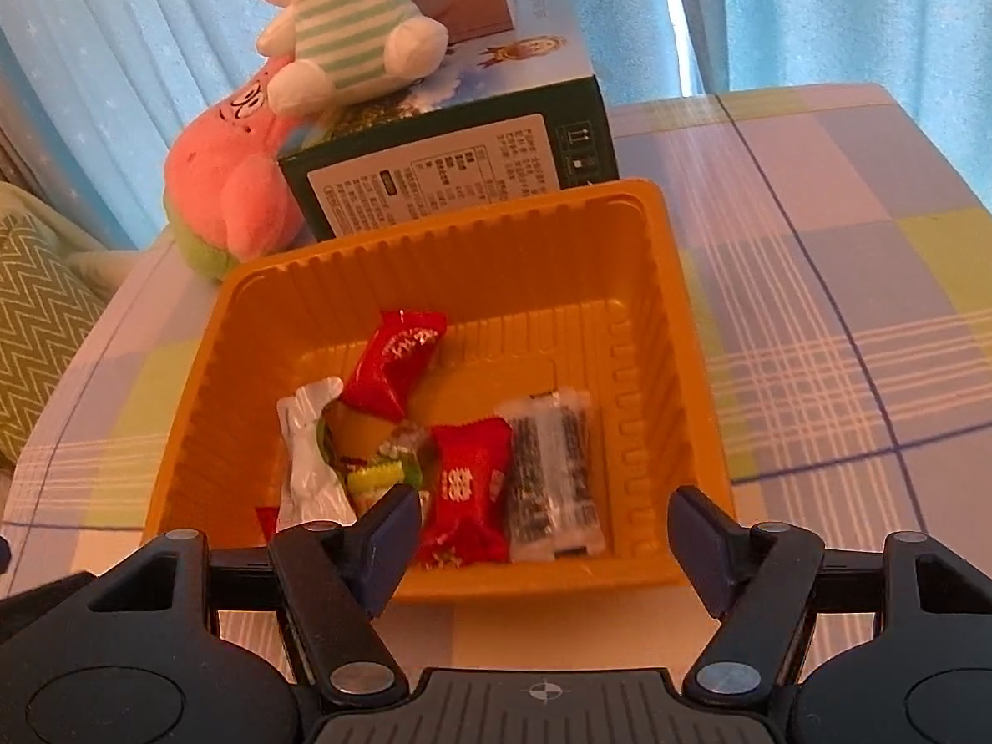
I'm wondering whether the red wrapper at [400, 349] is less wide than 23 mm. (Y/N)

N

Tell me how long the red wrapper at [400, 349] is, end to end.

64 mm

